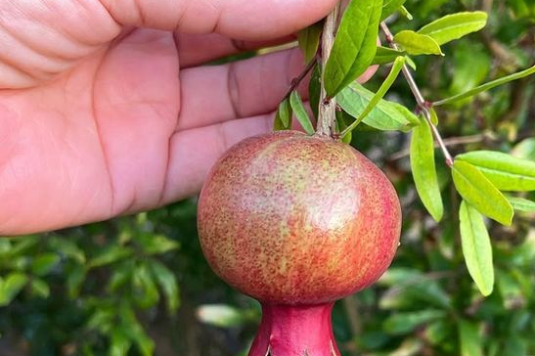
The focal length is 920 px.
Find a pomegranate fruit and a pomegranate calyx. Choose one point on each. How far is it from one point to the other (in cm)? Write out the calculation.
Pomegranate fruit: at (297, 241), depth ~ 24.6 cm
Pomegranate calyx: at (295, 345), depth ~ 27.3 cm
Difference in the image plane ~ 3.2 cm
Depth difference = 27.3 - 24.6 = 2.7 cm
Total distance = sqrt(difference in the image plane**2 + depth difference**2) = sqrt(3.2**2 + 2.7**2) = 4.2 cm
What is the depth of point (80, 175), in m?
0.409
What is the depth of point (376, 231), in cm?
25.9
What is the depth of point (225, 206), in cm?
25.5
